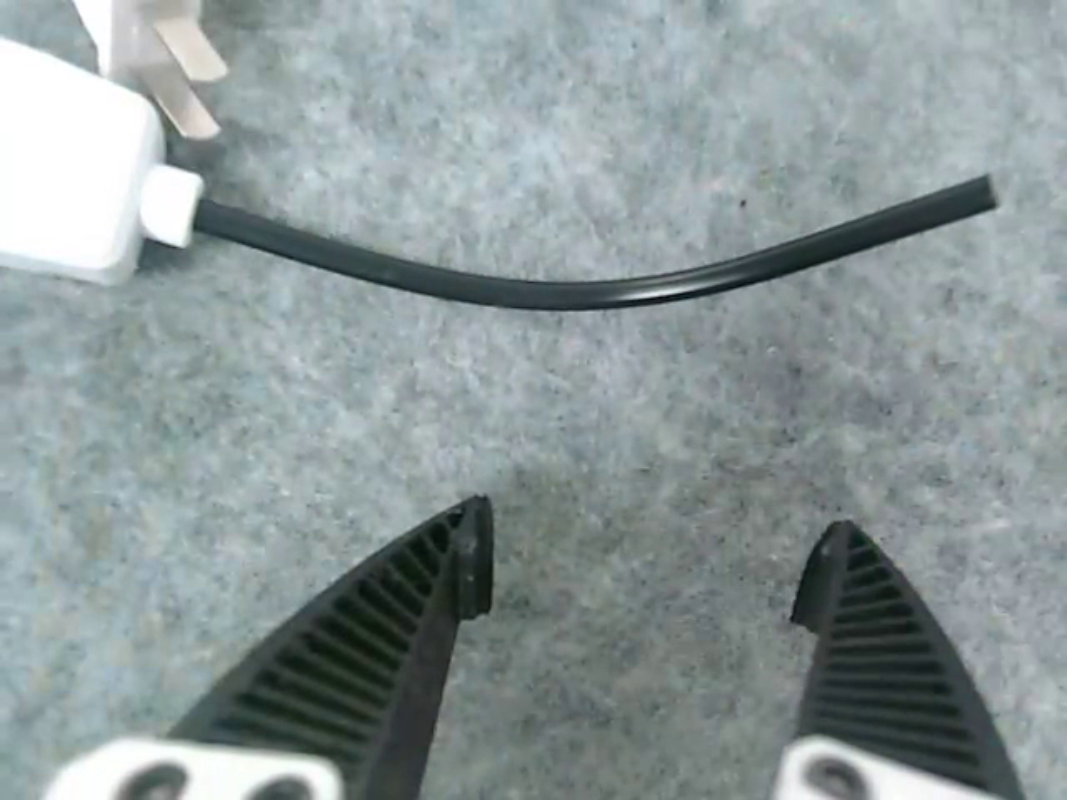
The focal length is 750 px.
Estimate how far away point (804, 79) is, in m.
0.152
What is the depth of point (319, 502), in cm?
13.0
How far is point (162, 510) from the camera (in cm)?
12.5
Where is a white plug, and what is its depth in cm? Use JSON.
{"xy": [90, 190], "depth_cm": 11.4}
